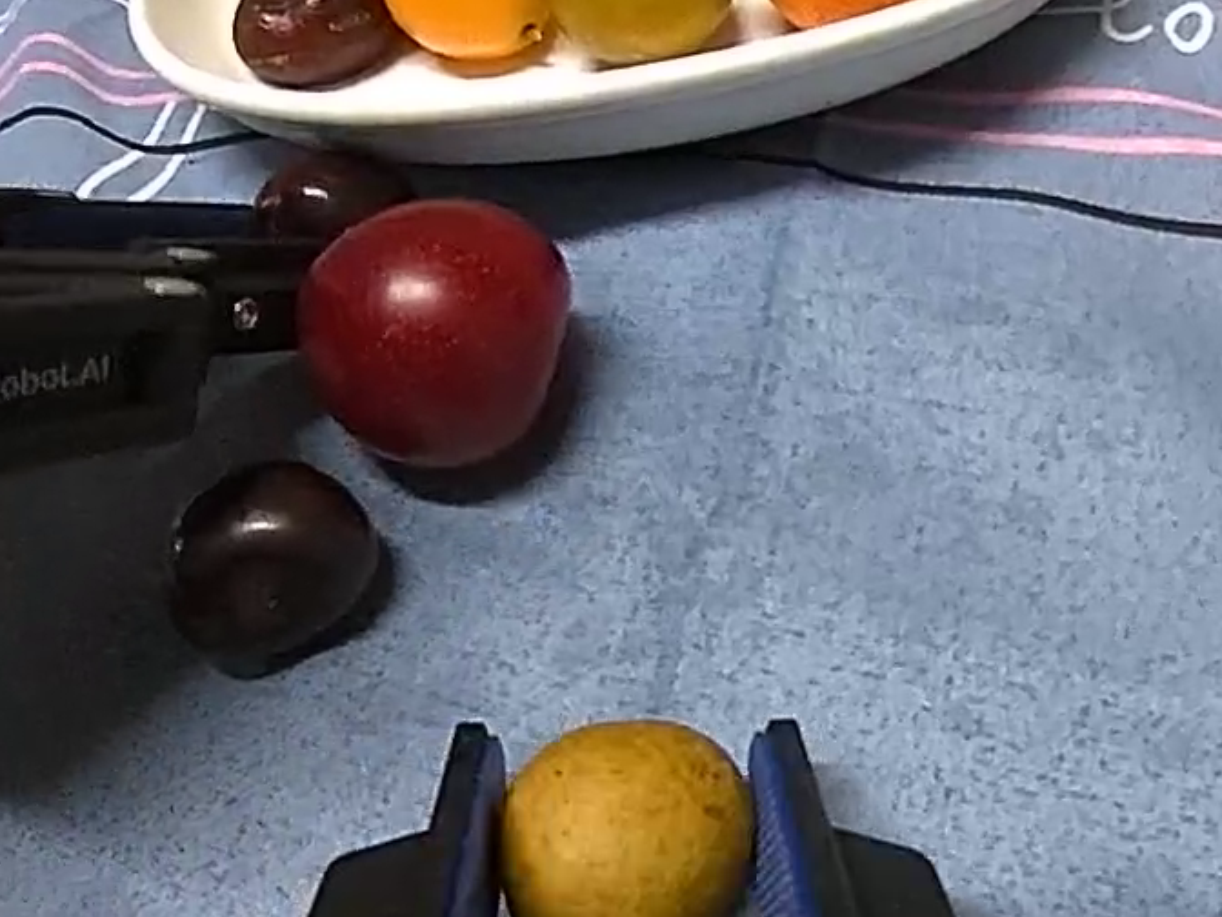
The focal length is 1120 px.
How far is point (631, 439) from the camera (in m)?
0.169
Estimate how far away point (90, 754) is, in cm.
15.3
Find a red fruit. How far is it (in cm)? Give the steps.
Position in the image: (430, 317)
Endpoints: (434, 201), (434, 468)
Apparent span = 468 - 201 = 267 px
True span ≈ 3.9 cm
Distance from the camera = focal length * true span / apparent span = 1120 * 3.9 / 267 = 16.4 cm
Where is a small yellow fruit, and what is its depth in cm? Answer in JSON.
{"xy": [622, 843], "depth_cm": 10.6}
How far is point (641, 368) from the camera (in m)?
0.178
